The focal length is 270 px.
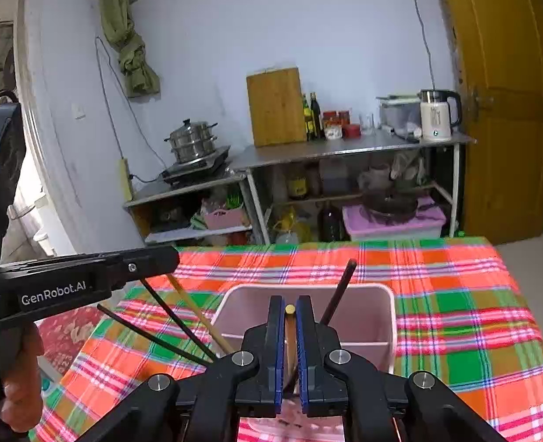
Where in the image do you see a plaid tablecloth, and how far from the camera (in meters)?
(464, 328), 0.258 meters

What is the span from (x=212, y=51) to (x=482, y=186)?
1.754 metres

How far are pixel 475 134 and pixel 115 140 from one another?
191.9cm

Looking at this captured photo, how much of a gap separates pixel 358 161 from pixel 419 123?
0.433m

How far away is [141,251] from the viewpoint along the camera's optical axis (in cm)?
15.3

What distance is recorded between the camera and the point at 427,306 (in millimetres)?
313

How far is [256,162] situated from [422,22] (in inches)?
52.41

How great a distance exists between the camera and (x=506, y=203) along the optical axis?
45.50 inches

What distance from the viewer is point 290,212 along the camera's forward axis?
166.0cm

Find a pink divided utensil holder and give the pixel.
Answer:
(370,314)

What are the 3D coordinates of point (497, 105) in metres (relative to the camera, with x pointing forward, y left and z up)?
(0.930, -1.150, 0.626)

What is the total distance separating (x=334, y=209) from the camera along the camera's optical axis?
1.625m

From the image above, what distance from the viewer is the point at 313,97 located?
1.416 meters

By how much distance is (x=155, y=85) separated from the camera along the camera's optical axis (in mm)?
1484

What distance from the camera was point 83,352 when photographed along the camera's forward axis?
37.9 centimetres

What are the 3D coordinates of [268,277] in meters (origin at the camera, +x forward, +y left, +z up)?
(0.488, 0.006, -0.104)

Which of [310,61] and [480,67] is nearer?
[480,67]

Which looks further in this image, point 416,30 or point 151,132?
point 151,132

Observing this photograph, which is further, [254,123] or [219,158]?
[254,123]
